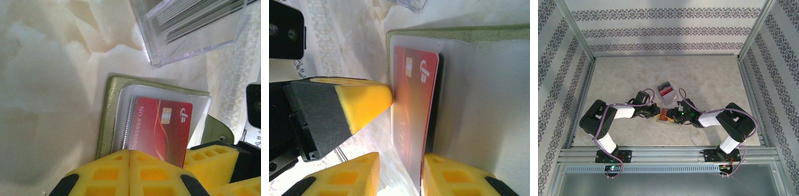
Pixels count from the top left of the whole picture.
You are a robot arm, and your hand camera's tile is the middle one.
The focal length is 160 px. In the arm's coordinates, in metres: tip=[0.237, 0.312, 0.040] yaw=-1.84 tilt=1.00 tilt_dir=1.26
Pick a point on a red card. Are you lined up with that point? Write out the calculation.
Red card: at (414, 102)
Where the gripper would land, going straight down: (419, 151)
Error right in the image ≈ -0.009 m
Error up in the image ≈ 0.031 m
Image right, in the arm's axes = (cos(yaw), sin(yaw)) = (cos(-1.84), sin(-1.84)) = (-0.266, -0.964)
Image up, in the arm's axes = (-sin(yaw), cos(yaw)) = (0.964, -0.266)
Move = error right * image right + error up * image up = -0.009 * (-0.266, -0.964) + 0.031 * (0.964, -0.266) = (0.032, 0.000) m
New position = tip + move = (0.237, 0.312) + (0.032, 0.000) = (0.269, 0.312) m
Distance to move = sqrt(0.032^2 + 0.000^2) = 0.032 m
Lined up (within 0.02 m)? 0.032 >= 0.02, so no
